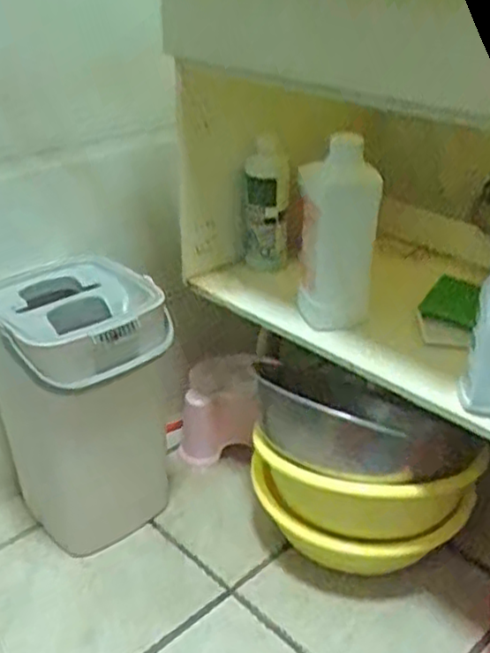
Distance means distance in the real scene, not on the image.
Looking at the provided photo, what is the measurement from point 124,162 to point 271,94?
393mm

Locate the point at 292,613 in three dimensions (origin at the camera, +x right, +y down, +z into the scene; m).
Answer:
(0.065, 0.393, 0.923)

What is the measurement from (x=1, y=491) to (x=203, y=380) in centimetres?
36.7

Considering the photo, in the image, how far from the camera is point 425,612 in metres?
0.92

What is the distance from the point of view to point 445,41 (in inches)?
39.11

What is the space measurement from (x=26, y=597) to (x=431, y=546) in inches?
22.29

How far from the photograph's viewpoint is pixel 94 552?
1022 millimetres

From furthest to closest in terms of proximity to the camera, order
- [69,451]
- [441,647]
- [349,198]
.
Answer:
[69,451] > [441,647] > [349,198]

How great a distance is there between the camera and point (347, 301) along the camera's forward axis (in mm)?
889

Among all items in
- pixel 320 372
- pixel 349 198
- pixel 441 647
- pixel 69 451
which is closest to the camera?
pixel 349 198

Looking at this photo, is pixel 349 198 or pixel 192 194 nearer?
pixel 349 198

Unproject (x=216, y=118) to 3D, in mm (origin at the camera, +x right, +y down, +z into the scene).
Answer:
(-35, -262, 888)

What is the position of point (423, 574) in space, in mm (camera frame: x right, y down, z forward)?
(249, 347, 943)

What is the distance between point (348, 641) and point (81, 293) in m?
0.59

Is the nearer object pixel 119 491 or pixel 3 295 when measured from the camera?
pixel 3 295

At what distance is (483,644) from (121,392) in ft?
1.97

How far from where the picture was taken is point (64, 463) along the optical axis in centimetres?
99.1

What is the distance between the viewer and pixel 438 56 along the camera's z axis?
1.00 metres

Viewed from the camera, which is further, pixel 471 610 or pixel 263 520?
pixel 263 520

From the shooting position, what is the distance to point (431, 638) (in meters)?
0.89

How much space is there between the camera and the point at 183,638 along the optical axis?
2.912ft

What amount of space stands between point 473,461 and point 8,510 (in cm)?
68.4

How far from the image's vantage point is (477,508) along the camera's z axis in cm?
91.7
